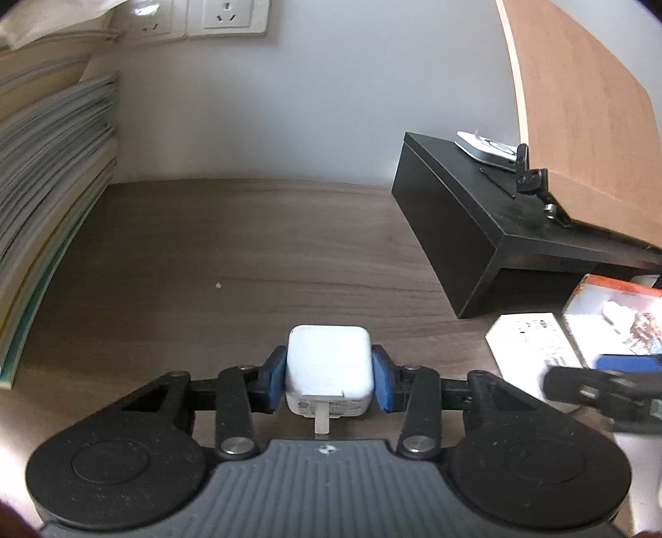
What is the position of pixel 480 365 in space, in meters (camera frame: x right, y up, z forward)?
(0.098, -0.054, 0.179)

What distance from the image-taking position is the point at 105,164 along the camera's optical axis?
257 millimetres

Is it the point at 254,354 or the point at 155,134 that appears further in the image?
the point at 155,134

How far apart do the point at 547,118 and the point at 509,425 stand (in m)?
0.245

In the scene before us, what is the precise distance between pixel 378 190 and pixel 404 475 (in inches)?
12.72

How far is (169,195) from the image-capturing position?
28.1cm

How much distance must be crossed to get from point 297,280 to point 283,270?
1.4cm

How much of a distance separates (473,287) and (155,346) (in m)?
0.201

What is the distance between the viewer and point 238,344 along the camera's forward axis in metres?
0.171

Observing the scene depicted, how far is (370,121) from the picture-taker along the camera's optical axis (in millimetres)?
302

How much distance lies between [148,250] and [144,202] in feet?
0.287

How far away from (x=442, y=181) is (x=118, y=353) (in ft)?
0.834

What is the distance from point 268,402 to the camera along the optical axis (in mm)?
99

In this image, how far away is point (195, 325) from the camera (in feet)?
0.576

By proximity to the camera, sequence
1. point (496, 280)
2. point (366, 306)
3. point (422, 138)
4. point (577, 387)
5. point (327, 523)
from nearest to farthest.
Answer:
point (327, 523) → point (577, 387) → point (366, 306) → point (496, 280) → point (422, 138)

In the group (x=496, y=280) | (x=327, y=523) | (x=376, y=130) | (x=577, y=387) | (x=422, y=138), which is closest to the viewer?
(x=327, y=523)

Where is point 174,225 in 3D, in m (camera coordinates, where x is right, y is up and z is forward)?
(-0.137, 0.050, 0.245)

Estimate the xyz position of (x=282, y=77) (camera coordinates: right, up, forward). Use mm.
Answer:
(-48, 207, 260)

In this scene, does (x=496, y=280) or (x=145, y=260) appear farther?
(x=496, y=280)

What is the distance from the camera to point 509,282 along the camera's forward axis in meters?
0.246

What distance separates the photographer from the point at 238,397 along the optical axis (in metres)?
0.081

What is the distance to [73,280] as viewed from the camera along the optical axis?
0.594ft
